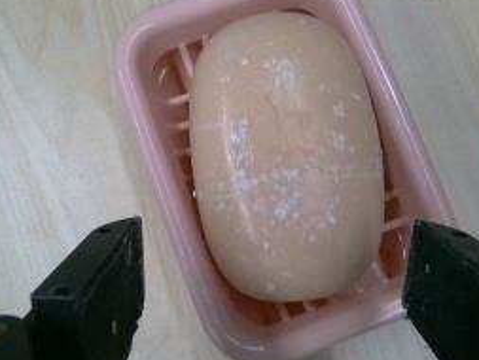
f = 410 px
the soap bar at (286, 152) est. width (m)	0.056
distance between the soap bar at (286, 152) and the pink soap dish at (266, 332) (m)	0.054
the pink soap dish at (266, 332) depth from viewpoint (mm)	125
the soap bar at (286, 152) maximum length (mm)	87
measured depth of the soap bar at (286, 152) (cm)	11.7
